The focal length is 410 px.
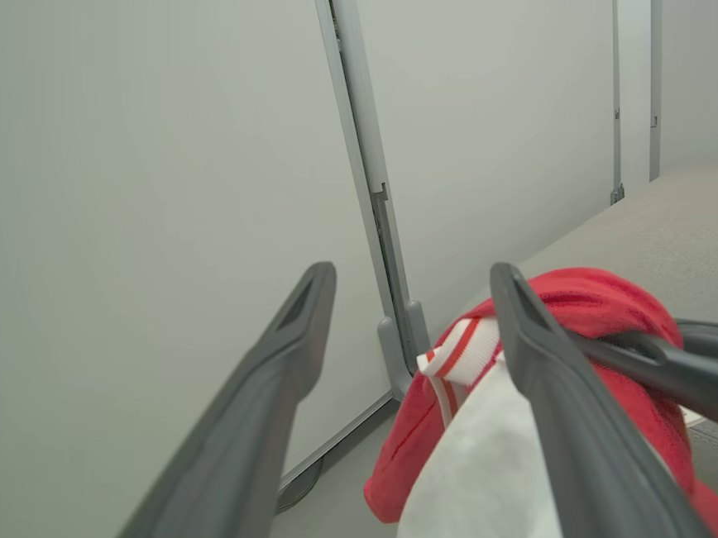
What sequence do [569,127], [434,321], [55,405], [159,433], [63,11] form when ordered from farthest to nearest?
[569,127], [434,321], [159,433], [55,405], [63,11]

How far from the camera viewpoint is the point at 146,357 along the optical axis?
0.58m

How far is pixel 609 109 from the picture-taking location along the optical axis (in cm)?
122.3

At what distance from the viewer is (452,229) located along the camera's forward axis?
892 millimetres

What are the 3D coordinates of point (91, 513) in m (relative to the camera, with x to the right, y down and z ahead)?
(-0.343, 0.317, 0.581)

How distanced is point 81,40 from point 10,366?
37.3 cm

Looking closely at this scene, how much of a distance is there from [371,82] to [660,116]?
1001 mm

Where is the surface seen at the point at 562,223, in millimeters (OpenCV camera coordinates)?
(635, -140, 1175)

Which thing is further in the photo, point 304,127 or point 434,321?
point 434,321

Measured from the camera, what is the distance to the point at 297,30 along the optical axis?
609mm

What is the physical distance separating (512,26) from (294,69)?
0.58 m

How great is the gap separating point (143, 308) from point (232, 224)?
0.16 meters

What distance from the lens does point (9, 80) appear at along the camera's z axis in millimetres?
450

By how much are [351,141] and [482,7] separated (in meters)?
0.45

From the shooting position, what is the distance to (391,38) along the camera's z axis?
702 millimetres

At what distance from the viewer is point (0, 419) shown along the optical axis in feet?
1.66

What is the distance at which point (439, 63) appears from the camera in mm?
774

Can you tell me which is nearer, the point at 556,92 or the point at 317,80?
the point at 317,80

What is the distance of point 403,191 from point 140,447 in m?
0.58

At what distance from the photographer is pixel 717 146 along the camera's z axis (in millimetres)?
989

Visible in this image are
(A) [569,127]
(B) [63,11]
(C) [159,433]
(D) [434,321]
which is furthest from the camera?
(A) [569,127]

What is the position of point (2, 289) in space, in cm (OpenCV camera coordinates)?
(-38.1, 2.1, 48.6)

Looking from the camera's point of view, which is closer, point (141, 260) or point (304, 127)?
point (141, 260)
